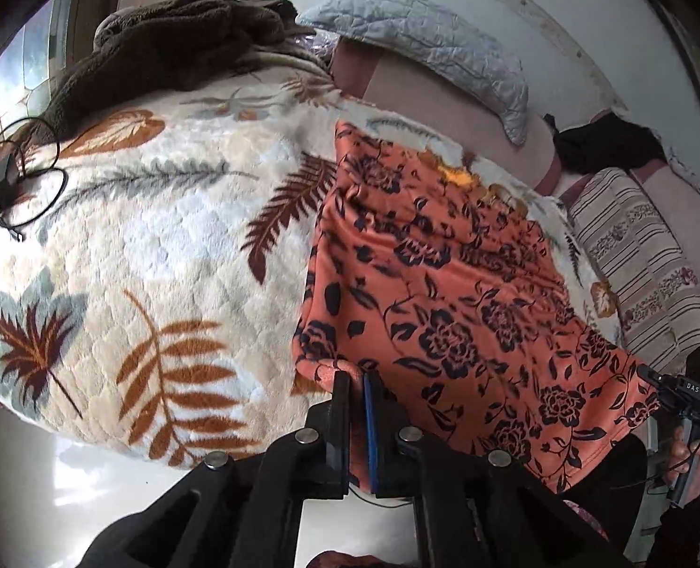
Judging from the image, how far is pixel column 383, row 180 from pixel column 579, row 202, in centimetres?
Approx. 89 cm
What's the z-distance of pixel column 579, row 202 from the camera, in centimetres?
Approx. 76 cm
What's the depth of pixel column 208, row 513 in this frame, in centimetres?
Approx. 5 cm
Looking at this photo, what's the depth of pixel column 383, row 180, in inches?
Approx. 14 in
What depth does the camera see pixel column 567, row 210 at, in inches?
Approx. 33 in
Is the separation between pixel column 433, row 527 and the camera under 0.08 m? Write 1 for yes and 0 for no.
1
